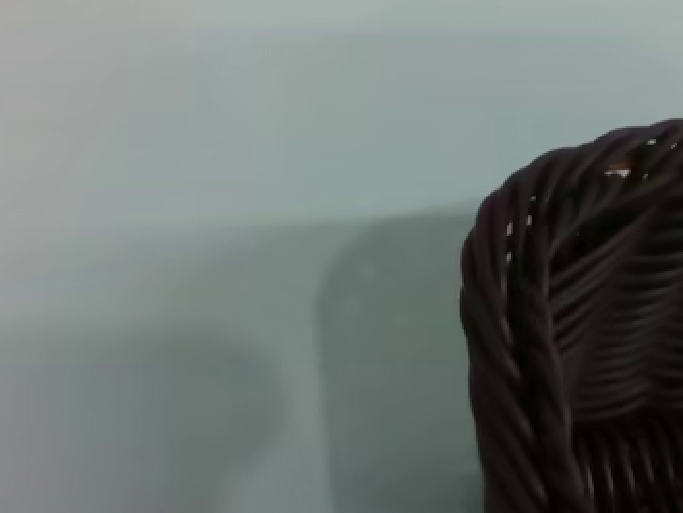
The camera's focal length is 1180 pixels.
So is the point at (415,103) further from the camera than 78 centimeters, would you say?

No.

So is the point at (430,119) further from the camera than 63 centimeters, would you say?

No.

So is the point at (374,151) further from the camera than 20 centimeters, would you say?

Yes.

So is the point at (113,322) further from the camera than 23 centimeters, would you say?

Yes.

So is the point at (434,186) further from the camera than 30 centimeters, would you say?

Yes.

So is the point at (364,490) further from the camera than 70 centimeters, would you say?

No.

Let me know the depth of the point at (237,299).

32.3 centimeters.

